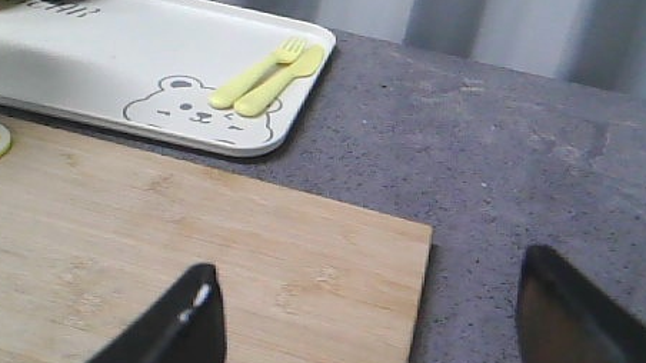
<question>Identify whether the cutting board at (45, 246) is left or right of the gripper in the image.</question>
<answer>Left</answer>
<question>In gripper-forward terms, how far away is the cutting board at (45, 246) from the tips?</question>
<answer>0.228 m</answer>
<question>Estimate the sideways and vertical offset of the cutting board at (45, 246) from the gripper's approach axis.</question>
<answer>0.173 m left, 0.126 m down</answer>
